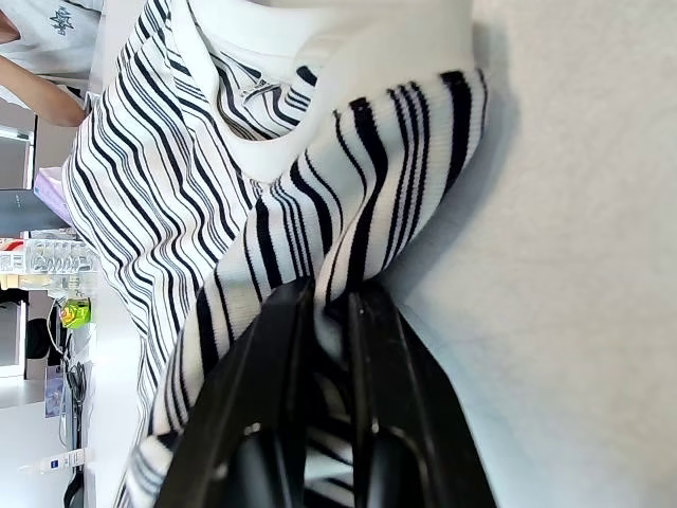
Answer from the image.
Input: Estimate the distance from the camera to the point at (193, 88). (in inches) No need to be exact.
Output: 6
Input: Is a striped cloth in the frame? Write 1 for yes and 0 for no.
Output: 1
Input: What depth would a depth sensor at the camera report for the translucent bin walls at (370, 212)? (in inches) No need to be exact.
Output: Not in frame.
Input: Work out which of the point at (581, 274) and the point at (164, 248) is closer to the camera.
Output: point at (581, 274)
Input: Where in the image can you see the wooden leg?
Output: No wooden leg visible.
